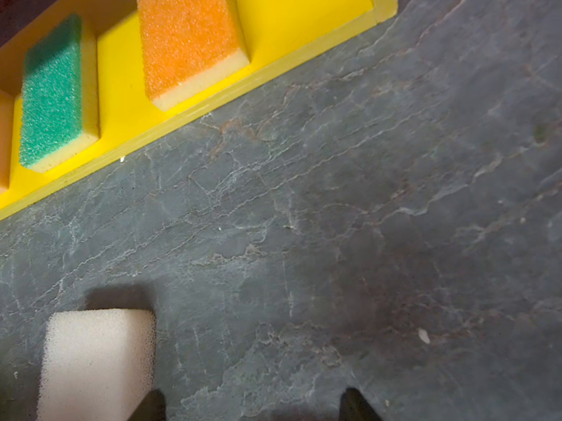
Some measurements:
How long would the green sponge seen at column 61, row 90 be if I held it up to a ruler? ~11.8 cm
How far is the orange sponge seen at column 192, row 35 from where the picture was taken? ~21.3 cm
